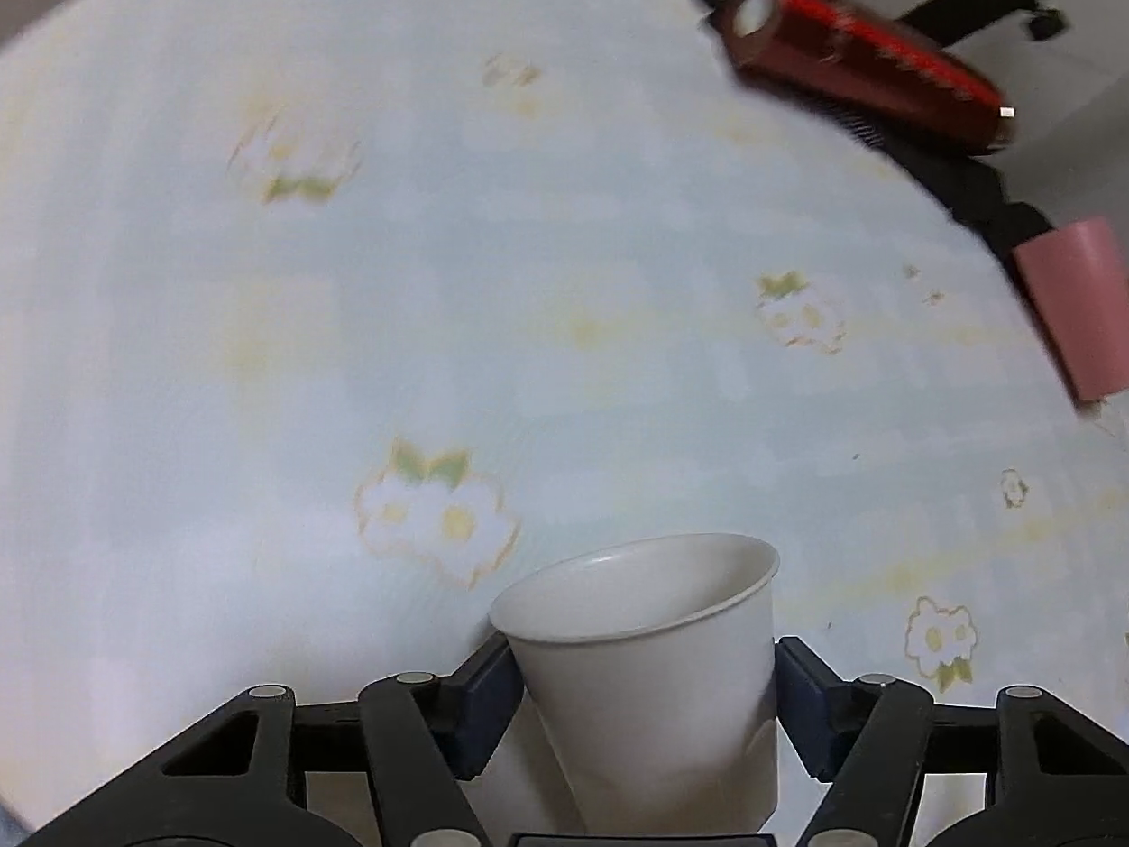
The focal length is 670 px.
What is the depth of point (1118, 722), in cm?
31.1
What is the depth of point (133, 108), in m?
0.15
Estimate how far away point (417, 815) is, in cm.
6.5
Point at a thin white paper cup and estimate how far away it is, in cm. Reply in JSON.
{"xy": [657, 674], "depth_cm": 11.7}
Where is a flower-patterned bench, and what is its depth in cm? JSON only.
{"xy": [297, 331], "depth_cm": 16.5}
